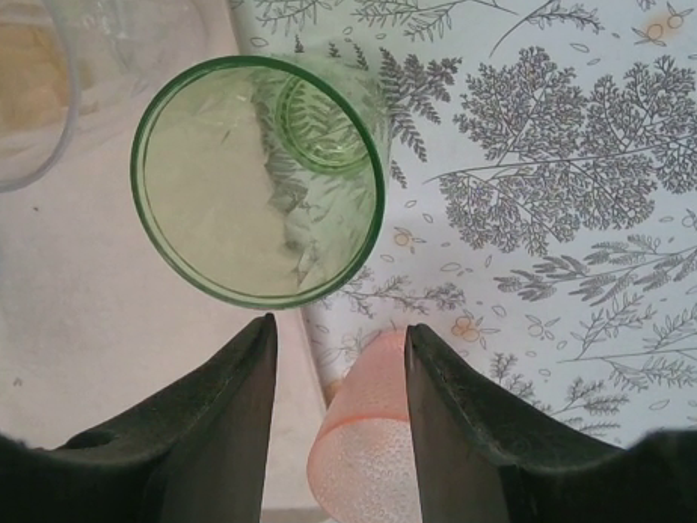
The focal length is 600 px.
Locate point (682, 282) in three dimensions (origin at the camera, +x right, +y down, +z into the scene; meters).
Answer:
(0.179, 0.011, 0.317)

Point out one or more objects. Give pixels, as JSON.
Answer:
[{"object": "green tumbler", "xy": [257, 178]}]

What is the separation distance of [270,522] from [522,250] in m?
0.271

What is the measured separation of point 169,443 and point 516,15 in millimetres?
269

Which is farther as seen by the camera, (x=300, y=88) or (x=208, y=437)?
(x=300, y=88)

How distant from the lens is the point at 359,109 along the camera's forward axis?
0.174 m

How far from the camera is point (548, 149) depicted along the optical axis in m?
0.301

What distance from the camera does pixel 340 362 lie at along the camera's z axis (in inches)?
14.67

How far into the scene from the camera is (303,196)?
1.060 ft

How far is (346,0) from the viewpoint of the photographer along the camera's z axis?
28.9 centimetres

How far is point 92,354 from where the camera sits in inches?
15.76

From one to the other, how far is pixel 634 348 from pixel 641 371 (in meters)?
0.016

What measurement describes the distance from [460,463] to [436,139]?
251mm

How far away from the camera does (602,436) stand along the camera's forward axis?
0.364 metres

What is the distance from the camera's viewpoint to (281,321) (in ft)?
1.188

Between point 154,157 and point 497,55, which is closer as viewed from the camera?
point 154,157

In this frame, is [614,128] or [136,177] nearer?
[136,177]

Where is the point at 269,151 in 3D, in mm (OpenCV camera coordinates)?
(-42, -59, 317)
